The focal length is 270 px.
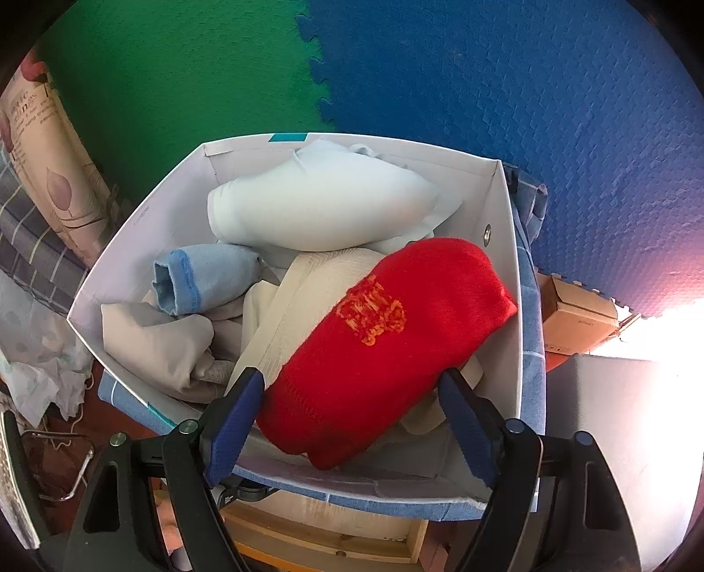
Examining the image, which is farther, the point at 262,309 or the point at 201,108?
the point at 201,108

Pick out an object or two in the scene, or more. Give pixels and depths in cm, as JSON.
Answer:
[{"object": "white box", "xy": [132, 247], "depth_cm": 17.1}]

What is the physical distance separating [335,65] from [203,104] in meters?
0.243

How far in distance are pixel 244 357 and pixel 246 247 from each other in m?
0.088

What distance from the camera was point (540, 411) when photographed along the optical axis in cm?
16.2

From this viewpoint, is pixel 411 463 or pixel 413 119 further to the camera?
pixel 413 119

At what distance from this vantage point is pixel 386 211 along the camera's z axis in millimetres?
171

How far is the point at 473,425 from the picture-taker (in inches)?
2.89

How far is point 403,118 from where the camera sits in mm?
300

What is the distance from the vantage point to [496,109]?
23.3 centimetres

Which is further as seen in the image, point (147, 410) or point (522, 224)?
point (522, 224)

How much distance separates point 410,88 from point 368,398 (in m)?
0.341

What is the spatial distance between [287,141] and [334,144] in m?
0.068

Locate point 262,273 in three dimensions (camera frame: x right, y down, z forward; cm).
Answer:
(-7.1, -2.0, 21.6)

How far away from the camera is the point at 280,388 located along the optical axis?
0.107 meters

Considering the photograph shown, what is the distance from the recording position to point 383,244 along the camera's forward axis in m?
0.192

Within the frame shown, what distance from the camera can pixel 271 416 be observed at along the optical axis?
0.106 metres

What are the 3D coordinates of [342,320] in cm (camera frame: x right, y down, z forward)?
(-0.3, 0.9, 10.8)
